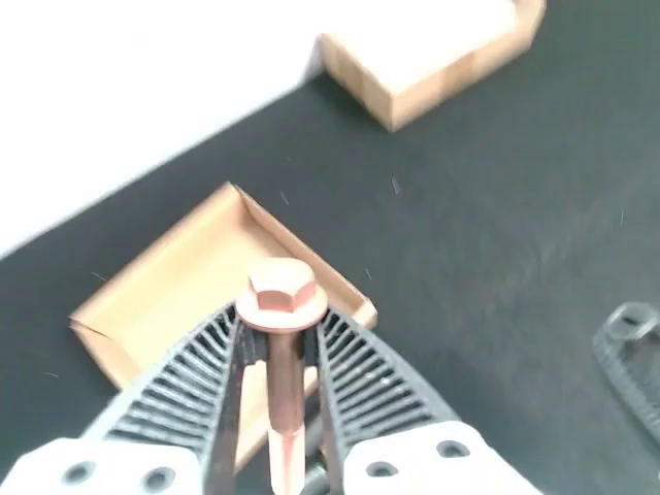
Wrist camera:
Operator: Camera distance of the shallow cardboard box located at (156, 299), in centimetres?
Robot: 45.3 centimetres or so.
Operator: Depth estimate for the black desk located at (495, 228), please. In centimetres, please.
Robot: I'd say 45.0 centimetres.
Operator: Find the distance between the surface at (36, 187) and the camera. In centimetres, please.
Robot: Its depth is about 50.1 centimetres.
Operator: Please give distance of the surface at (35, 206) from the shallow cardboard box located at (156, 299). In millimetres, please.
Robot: approx 188 millimetres
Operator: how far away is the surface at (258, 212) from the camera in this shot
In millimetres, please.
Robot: 469 millimetres, roughly.
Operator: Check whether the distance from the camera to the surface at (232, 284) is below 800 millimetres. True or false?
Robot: true
